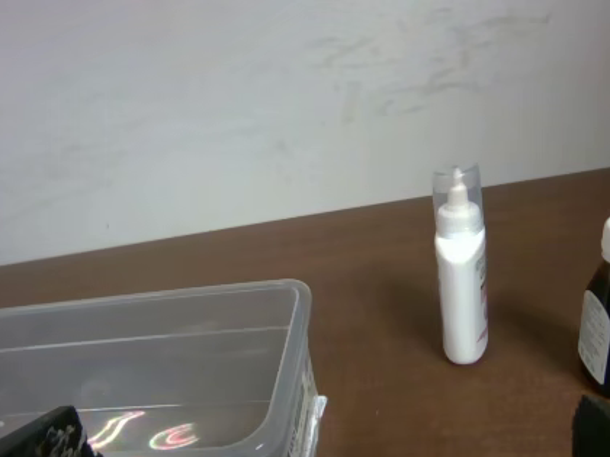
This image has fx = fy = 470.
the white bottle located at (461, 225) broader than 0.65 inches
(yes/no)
yes
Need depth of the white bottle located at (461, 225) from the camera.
11.5 inches
